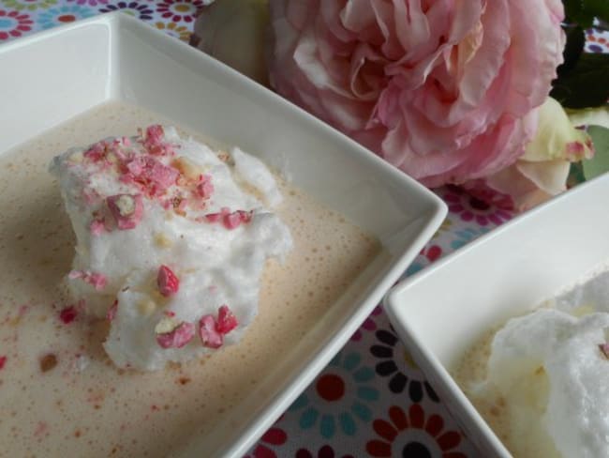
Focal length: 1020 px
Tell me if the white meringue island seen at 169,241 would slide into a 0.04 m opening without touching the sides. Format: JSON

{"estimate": false}

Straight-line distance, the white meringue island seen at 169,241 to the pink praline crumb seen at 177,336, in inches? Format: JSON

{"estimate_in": 1.0}

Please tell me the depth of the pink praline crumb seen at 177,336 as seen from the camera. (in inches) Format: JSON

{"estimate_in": 9.2}

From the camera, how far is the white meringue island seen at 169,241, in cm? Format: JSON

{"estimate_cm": 24.6}

